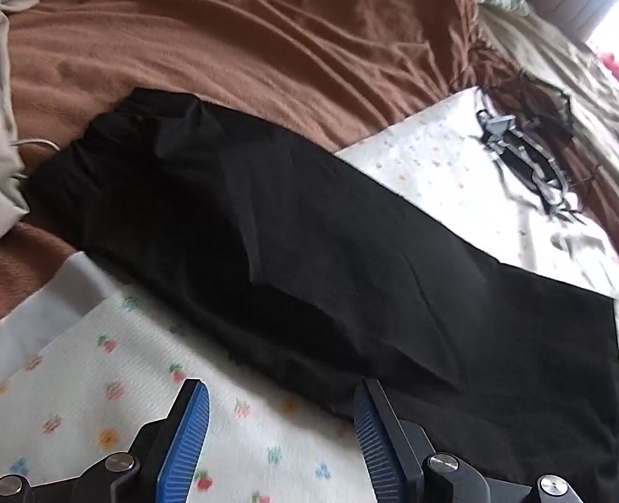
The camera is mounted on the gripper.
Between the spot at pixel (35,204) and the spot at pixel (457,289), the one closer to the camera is the spot at pixel (35,204).
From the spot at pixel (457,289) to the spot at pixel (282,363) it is 0.116 m.
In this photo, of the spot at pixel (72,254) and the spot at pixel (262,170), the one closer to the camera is the spot at pixel (72,254).
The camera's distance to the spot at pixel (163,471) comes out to 0.066 m.
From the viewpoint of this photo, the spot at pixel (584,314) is 0.219 m away.
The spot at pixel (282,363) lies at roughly 0.143 m from the camera.
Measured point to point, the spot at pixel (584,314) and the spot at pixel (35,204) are 0.328 m apart.
